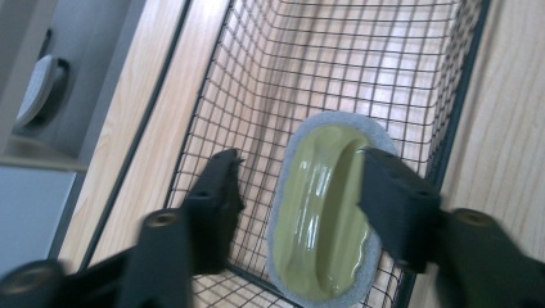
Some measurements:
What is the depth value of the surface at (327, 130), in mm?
188
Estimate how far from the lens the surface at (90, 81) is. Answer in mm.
1427
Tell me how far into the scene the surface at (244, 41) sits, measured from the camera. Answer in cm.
27.6
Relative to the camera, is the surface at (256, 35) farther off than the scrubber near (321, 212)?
Yes.
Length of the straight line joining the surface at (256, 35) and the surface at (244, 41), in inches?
0.5
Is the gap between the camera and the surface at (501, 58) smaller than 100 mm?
No.
